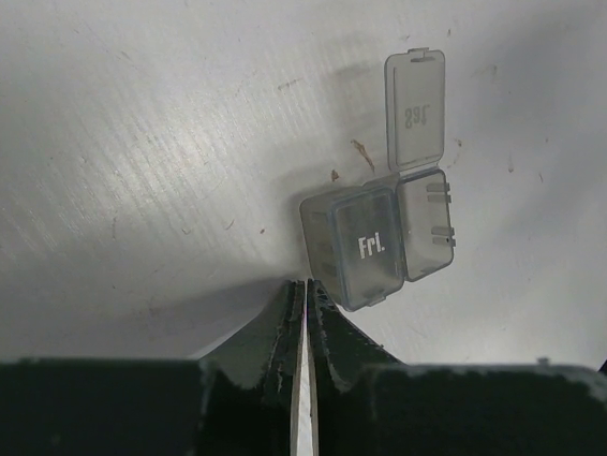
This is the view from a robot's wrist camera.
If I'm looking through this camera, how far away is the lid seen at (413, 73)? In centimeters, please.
13.6 centimeters.
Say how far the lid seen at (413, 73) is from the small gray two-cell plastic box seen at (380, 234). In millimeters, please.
54 millimeters.
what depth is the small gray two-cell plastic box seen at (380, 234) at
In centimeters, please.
14.3 centimeters.
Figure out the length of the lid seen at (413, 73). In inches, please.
1.5 inches.
